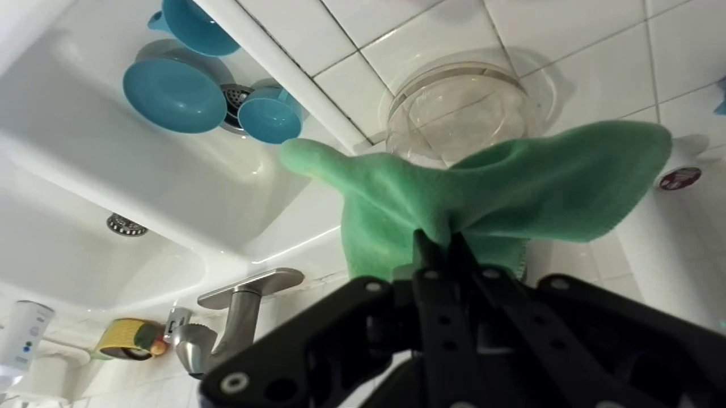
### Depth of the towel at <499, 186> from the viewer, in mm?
about 156 mm

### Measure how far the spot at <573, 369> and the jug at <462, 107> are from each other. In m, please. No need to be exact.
about 0.38 m

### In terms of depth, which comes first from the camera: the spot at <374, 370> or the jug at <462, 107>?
the spot at <374, 370>

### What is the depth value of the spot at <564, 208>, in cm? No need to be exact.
about 17 cm

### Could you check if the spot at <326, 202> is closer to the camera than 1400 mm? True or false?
true

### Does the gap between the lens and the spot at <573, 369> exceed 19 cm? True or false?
false

